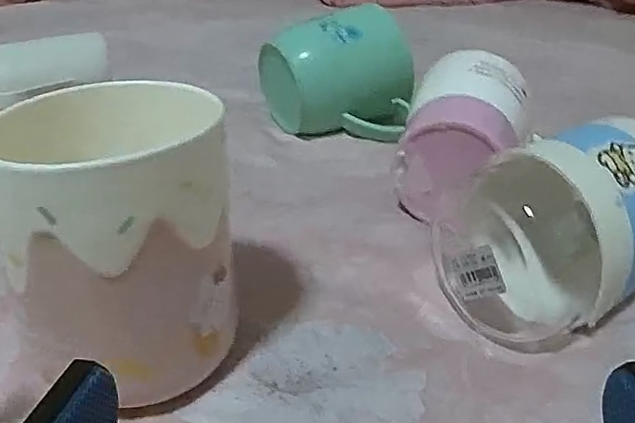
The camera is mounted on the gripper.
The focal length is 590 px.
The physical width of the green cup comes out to 11.5 cm.
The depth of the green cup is 39.7 cm.
